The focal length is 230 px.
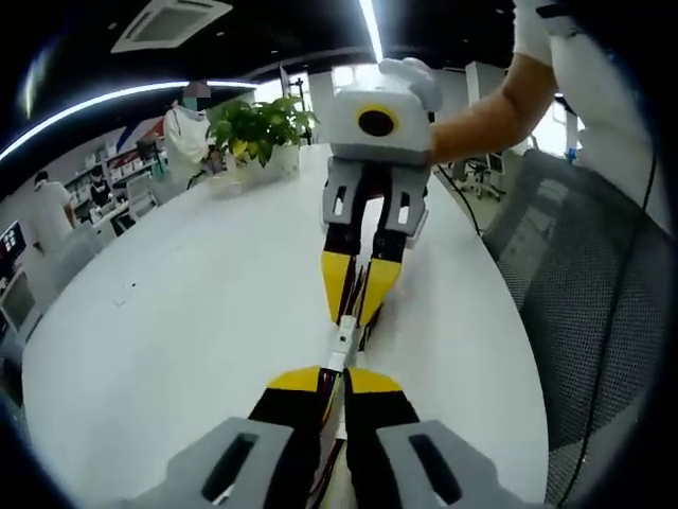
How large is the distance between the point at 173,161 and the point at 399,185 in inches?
62.71

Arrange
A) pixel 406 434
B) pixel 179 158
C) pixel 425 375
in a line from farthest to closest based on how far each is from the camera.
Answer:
pixel 179 158, pixel 425 375, pixel 406 434

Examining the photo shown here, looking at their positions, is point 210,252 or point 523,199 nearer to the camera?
point 523,199

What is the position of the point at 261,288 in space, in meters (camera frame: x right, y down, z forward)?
(-0.092, 0.031, 0.261)

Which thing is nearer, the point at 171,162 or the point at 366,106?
the point at 366,106

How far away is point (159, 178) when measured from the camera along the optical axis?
202.1 cm

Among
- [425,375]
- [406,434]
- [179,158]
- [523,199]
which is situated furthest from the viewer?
[179,158]

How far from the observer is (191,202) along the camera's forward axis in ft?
2.359

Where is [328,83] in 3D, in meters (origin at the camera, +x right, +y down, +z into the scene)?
(-0.201, -4.428, 4.199)

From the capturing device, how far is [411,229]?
0.155 metres

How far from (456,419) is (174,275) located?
42.1 centimetres

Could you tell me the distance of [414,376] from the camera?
0.505 feet

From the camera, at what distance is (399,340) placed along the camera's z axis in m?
0.185

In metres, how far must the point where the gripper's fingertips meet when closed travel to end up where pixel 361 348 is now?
0.067

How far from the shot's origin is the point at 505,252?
0.263 meters

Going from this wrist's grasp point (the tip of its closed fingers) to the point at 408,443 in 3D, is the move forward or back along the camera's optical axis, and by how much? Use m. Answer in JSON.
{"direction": "back", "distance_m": 0.078}

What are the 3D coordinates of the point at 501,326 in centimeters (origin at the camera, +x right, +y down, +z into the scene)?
(16.5, 6.3, 17.4)

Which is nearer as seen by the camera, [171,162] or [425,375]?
[425,375]

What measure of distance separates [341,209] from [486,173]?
3.863 m

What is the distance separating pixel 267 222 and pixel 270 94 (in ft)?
19.308

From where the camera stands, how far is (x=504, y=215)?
271 millimetres

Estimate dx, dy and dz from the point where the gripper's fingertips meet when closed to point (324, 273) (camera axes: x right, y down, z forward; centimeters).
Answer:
(-0.6, -4.4, 3.3)

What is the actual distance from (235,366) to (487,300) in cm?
26.6

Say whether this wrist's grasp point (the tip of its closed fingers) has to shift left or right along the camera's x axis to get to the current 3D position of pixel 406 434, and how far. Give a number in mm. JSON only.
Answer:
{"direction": "right", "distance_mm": 23}

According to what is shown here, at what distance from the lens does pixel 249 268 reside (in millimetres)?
298

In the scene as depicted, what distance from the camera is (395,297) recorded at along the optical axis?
230 millimetres

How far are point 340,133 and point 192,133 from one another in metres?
1.532
